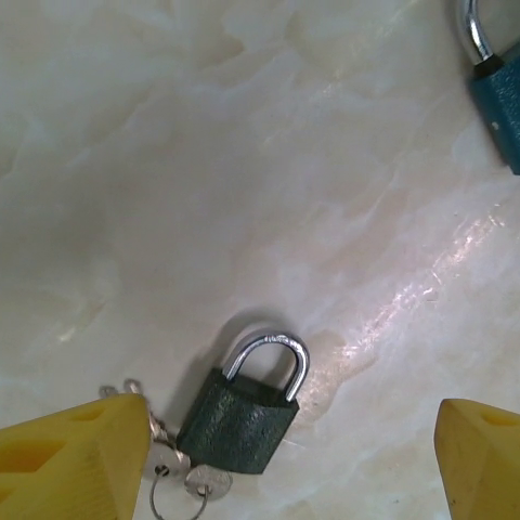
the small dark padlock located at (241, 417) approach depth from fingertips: 3.0cm
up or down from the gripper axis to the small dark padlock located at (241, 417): down
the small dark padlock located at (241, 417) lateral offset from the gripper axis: left: 1.6cm
